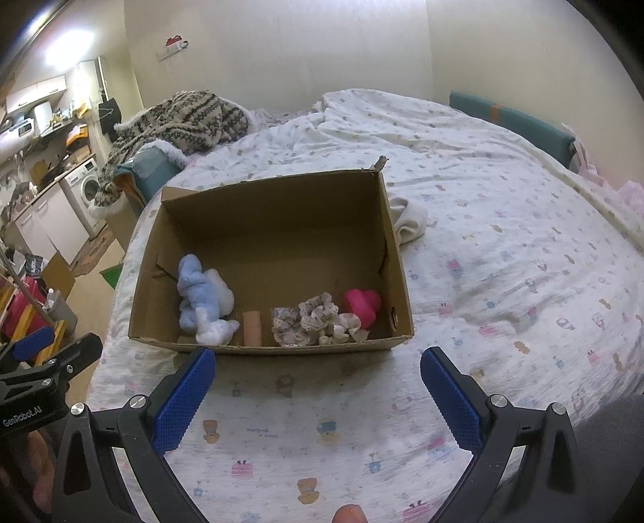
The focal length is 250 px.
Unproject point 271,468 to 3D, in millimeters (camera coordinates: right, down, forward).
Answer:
(-46, 179, 181)

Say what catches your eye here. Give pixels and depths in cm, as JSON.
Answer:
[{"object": "brown cardboard box", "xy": [393, 241], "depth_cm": 22.3}]

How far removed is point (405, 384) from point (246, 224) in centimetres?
28.6

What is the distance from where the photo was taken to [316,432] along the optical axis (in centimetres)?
20.6

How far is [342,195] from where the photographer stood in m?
0.29

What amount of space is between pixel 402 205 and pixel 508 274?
199mm

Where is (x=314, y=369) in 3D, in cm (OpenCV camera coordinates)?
(-0.6, 9.7, 25.6)

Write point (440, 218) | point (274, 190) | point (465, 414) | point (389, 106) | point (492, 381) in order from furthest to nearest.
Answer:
point (389, 106)
point (440, 218)
point (274, 190)
point (492, 381)
point (465, 414)

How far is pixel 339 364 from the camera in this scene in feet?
0.84

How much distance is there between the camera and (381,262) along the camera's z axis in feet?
0.95

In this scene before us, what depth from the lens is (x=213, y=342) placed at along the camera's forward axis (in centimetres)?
24.4

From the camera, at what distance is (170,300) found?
0.29 m

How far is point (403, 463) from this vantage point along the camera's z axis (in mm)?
164

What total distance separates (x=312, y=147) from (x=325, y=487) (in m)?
0.93

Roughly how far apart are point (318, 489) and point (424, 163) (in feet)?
2.54

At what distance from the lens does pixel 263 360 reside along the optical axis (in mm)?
270

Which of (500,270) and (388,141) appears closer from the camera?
(500,270)

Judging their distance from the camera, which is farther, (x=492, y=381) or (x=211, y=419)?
(x=211, y=419)
